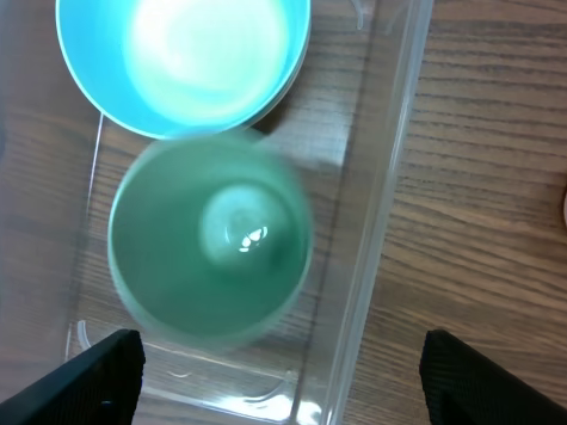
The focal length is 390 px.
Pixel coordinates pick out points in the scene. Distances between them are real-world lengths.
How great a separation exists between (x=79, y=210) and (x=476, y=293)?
0.26 metres

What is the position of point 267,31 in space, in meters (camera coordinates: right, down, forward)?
(-0.009, -0.101, 0.214)

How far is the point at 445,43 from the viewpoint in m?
0.23

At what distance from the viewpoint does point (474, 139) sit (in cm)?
23.1

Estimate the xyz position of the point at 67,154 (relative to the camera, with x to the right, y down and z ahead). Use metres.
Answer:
(-0.144, -0.039, 0.254)

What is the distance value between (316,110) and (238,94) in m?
0.05

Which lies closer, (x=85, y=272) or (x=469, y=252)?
(x=469, y=252)

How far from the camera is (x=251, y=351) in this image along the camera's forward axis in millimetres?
251

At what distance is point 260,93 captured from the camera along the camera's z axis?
0.21 m

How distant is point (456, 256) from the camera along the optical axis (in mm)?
236

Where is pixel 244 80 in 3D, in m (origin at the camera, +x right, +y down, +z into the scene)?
(-0.022, -0.075, 0.219)

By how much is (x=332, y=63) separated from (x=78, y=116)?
16.8cm

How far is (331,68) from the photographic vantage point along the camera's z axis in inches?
9.27

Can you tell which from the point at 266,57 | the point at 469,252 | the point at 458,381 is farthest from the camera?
the point at 469,252

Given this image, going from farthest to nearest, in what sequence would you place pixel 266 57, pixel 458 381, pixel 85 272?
pixel 85 272 → pixel 266 57 → pixel 458 381

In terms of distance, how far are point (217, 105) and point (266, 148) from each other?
0.133 feet

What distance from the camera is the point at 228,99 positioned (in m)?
0.22

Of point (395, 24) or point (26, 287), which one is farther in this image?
point (26, 287)

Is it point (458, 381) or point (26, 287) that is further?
point (26, 287)

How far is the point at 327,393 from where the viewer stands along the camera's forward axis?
0.25 meters

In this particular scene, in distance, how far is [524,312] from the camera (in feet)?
0.77

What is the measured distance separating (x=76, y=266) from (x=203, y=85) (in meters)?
0.15

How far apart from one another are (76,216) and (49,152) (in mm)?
47
